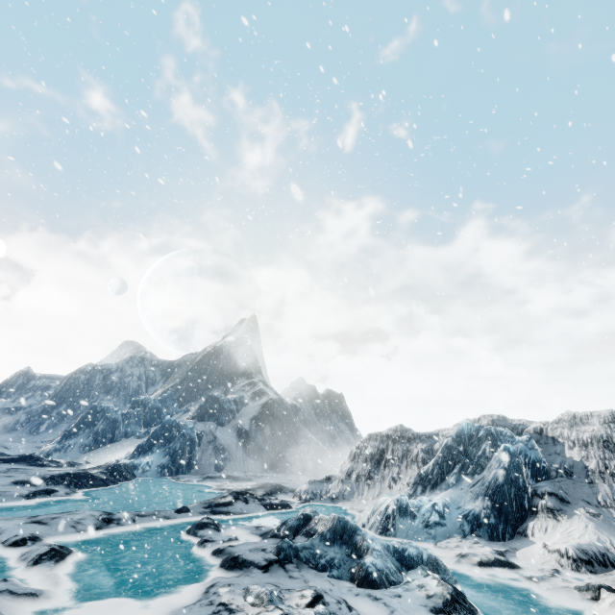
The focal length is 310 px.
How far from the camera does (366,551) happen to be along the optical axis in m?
8.32

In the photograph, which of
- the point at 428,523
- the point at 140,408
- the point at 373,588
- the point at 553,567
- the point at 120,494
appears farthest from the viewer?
the point at 140,408

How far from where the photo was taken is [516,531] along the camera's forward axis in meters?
12.5

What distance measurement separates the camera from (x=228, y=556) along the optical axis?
842 centimetres

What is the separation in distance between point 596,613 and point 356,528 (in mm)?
5425

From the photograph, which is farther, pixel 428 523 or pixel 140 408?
pixel 140 408

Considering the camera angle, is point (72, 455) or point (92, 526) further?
point (72, 455)

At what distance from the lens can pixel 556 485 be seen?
46.0ft

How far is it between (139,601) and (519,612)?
28.4ft

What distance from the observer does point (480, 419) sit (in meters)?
22.1

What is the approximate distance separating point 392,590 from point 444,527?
7260 mm

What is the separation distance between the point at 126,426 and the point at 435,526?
149ft

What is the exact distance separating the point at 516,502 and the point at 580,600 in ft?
22.0

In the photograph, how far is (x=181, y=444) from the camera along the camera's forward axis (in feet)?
114

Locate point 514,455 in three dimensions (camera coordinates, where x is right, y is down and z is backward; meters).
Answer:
(10.39, 7.40, -15.42)

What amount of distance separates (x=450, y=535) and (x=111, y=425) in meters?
45.0

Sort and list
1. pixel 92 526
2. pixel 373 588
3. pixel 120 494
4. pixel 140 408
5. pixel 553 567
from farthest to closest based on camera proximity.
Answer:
pixel 140 408, pixel 120 494, pixel 92 526, pixel 553 567, pixel 373 588

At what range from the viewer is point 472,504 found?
1384 centimetres

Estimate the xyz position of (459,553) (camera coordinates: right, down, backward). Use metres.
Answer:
(4.98, 8.07, -10.06)

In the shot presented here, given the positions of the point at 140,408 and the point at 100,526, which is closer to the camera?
the point at 100,526

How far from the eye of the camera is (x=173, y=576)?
26.9 ft

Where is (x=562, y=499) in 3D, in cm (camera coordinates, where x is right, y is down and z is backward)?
(1081, 812, -1303)

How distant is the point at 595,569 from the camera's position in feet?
30.4
